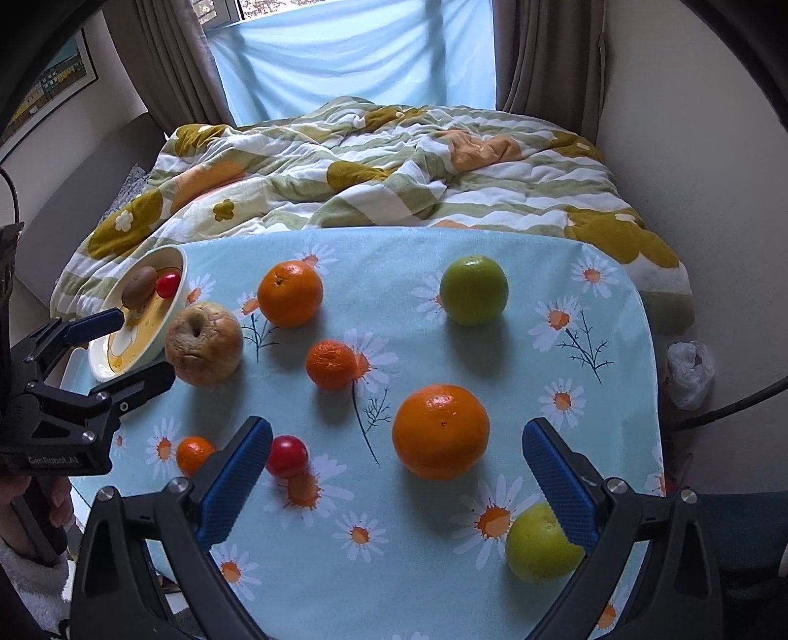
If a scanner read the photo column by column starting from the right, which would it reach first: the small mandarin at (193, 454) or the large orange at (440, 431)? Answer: The large orange
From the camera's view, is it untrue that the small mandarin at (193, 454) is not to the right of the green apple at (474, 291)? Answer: No
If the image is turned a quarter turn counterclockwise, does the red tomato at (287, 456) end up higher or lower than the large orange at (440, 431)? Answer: Lower
